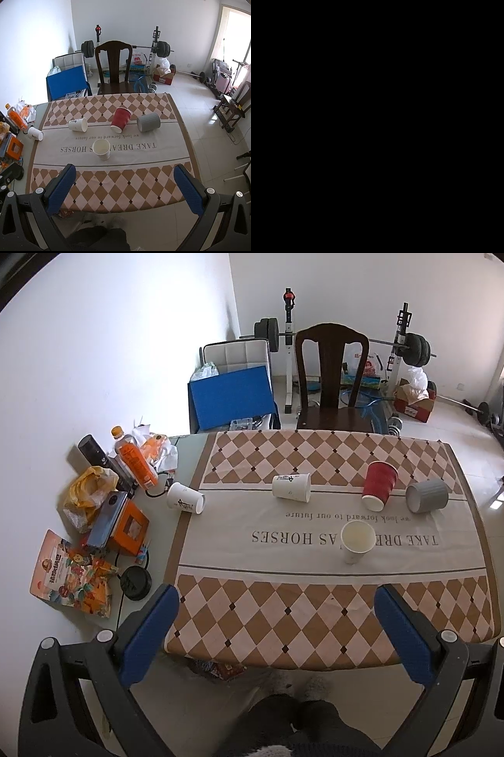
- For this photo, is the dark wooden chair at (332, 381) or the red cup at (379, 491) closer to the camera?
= red cup
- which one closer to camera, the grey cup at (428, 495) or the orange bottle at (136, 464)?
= grey cup
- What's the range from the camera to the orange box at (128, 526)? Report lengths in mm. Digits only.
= 557
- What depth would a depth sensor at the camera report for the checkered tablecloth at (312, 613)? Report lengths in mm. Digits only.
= 453
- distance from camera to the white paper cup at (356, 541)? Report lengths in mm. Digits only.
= 453
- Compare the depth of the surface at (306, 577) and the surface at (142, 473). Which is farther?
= surface at (142, 473)
